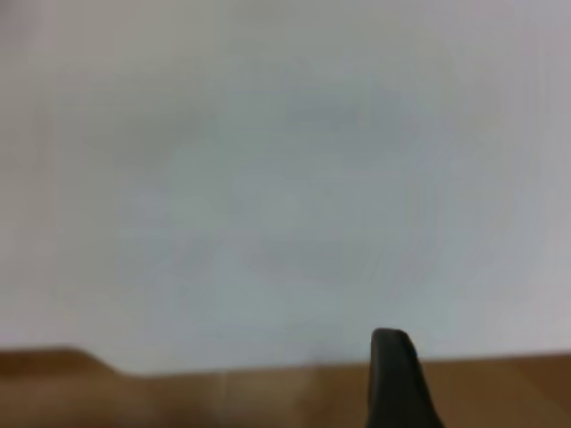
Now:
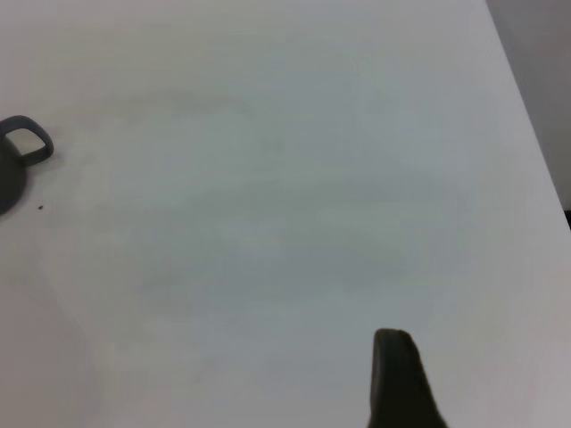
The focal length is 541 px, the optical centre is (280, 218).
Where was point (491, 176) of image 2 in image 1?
[530, 41]
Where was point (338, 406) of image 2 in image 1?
[341, 292]
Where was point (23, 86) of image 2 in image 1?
out of view
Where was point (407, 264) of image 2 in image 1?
[425, 143]
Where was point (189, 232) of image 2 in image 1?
[182, 98]
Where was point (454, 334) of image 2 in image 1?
[468, 222]
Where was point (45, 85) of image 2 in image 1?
out of view
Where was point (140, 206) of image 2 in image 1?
[124, 63]
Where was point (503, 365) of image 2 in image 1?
[515, 255]
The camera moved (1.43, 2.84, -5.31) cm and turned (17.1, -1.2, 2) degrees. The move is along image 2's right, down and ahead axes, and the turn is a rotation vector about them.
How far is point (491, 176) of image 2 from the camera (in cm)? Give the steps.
Match in image 1: (530, 41)
Lens distortion: small
Without the rotation = (530, 41) rotated by (-17.1, 1.2, -2) degrees = (527, 199)
Parallax in x = 527 − 491 = 36 px
Pixels from centre = 527 − 280 = 247 px
Depth = (focal length × move right − pixels from centre × move ahead) ÷ parallax = (541 × 1.43 − 247 × (-5.31)) ÷ 36 = (773.63 − (-1311.57)) ÷ 36 = 2085.2 ÷ 36 = 57.9 cm
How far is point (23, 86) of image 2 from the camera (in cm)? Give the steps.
Match in image 1: out of view, so can't triangulate
Depth by eye ≈ 62.7 cm
